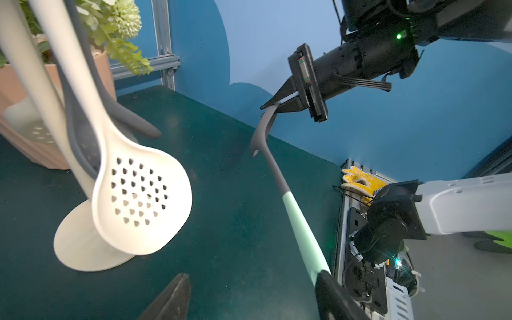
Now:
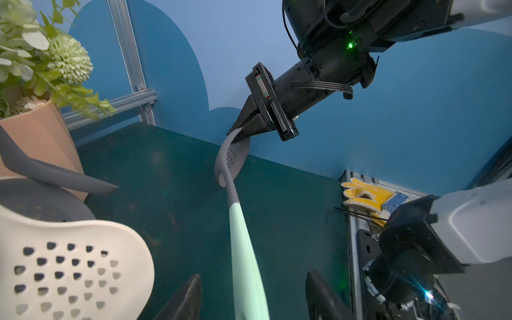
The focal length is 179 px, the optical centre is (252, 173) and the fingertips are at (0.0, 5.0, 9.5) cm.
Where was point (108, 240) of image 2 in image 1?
[163, 168]
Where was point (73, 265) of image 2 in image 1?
[141, 180]
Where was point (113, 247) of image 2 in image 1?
[165, 175]
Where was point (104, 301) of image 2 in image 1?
[157, 212]
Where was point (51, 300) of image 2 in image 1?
[128, 200]
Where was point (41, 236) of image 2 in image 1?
[129, 151]
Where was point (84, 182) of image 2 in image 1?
[144, 123]
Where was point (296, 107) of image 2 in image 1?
[329, 92]
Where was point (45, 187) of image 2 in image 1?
[118, 122]
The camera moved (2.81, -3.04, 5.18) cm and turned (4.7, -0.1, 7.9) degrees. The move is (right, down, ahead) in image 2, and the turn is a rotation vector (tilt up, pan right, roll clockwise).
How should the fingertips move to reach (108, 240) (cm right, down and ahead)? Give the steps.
Match in image 1: (163, 168)
Lens distortion: small
Corrected for the turn = (163, 168) rotated by (-4.7, 0.1, -7.9) degrees = (164, 195)
Parallax in x = 164 - 108 = 56 px
Pixels from centre = 164 - 252 = -88 px
Depth = (focal length × move right - pixels from centre × move ahead) / parallax = (179 × 2.81 - (-88) × 5.18) / 56 = (502.99 - (-455.84)) / 56 = 958.83 / 56 = 17.1 cm
Right of the camera ≈ -13.8 cm
Down from the camera ≈ 5.9 cm
From the fingertips = (right, down, depth) - fingertips = (-13.8, 5.9, 17.1) - (0.0, 5.0, 9.5) = (-13.8, 0.9, 7.6) cm
If I closed now, would that point be between the fingertips? no
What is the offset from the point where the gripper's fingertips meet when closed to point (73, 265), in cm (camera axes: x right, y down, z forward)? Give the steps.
Match in image 1: (141, 180)
Lens distortion: small
Corrected for the turn = (141, 180) rotated by (-4.7, 0.1, -7.9) degrees = (143, 210)
Parallax in x = 143 - 73 = 70 px
Pixels from centre = 143 - 252 = -109 px
Depth = (focal length × move right - pixels from centre × move ahead) / parallax = (179 × 2.81 - (-109) × 5.18) / 70 = (502.99 - (-564.62)) / 70 = 1067.61 / 70 = 15.3 cm
Right of the camera ≈ -15.4 cm
Down from the camera ≈ 7.3 cm
From the fingertips = (right, down, depth) - fingertips = (-15.4, 7.3, 15.3) - (0.0, 5.0, 9.5) = (-15.4, 2.3, 5.8) cm
If I closed now, would that point be between the fingertips? no
